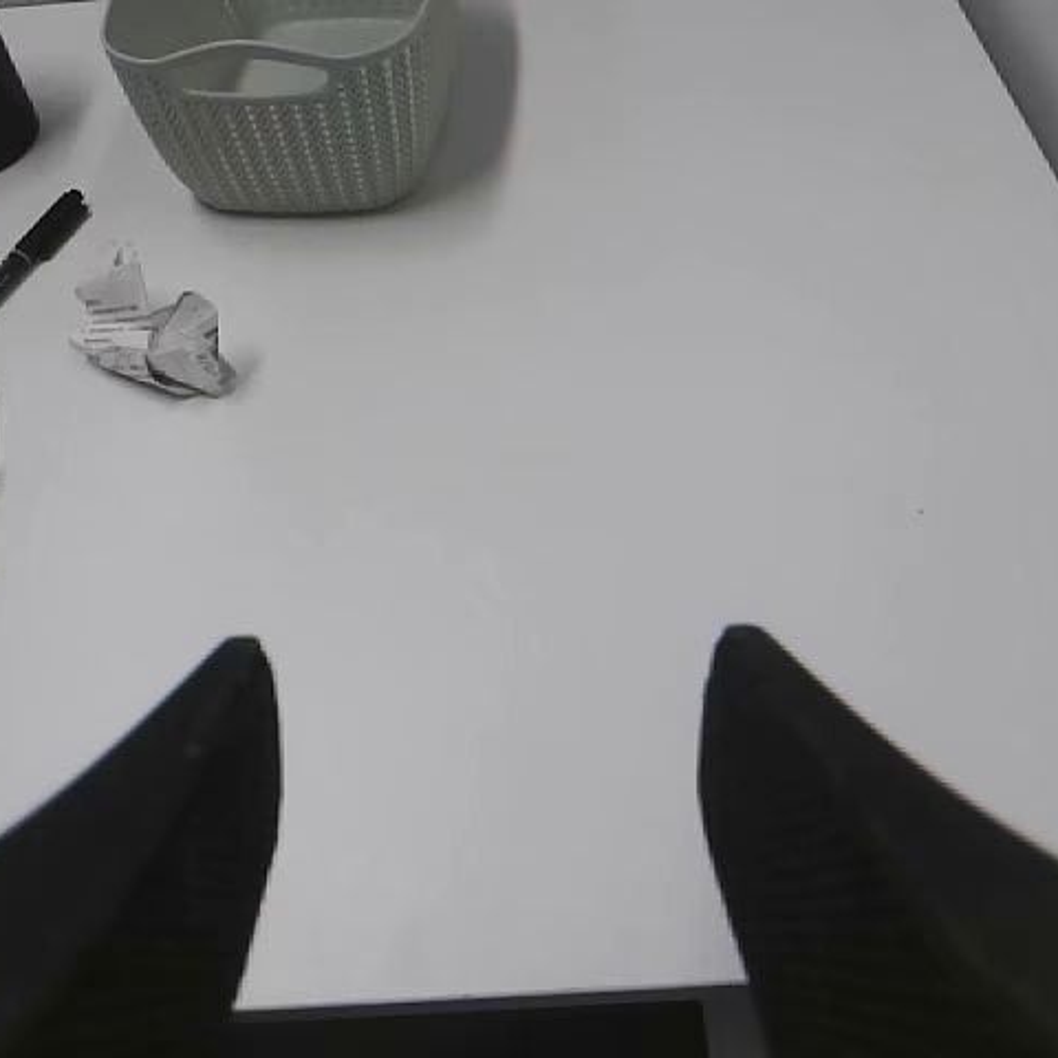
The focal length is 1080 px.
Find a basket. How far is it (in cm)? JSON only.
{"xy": [276, 104], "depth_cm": 47.1}
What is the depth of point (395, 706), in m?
0.372
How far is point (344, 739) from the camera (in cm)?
36.6
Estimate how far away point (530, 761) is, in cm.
35.7
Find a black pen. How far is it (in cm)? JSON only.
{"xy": [67, 214], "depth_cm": 54.1}
